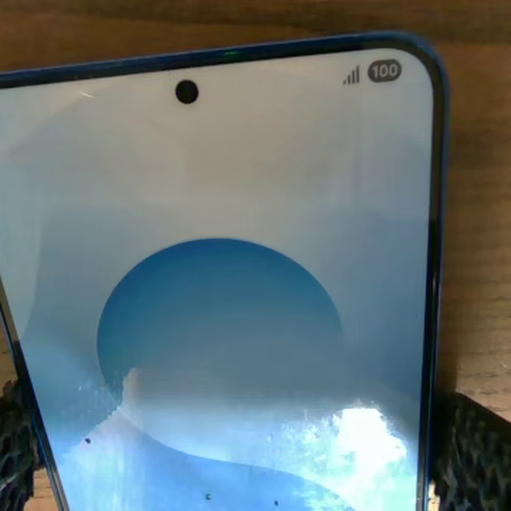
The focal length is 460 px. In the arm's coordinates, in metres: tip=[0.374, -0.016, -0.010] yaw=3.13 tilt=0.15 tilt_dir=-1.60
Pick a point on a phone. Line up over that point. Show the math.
Phone: pixel (205, 185)
Going straight down, the gripper lands at: (235, 419)
Gap right in the image ≈ -0.005 m
Gap up in the image ≈ 0.050 m
Image right, in the arm's axes = (cos(yaw), sin(yaw)) = (cos(3.13), sin(3.13)) = (-1.000, 0.012)
Image up, in the arm's axes = (-sin(yaw), cos(yaw)) = (-0.012, -1.000)
Move = gap right × image right + gap up × image up = -0.005 × (-1.000, 0.012) + 0.050 × (-0.012, -1.000) = (0.004, -0.050) m
Goal = tip + move = (0.374, -0.016) + (0.004, -0.050) = (0.378, -0.066) m
Distance to move = √(0.004² + (-0.050)²) = 0.050 m
Already lined up (within 0.02 m)? 0.050 ≥ 0.02, so no
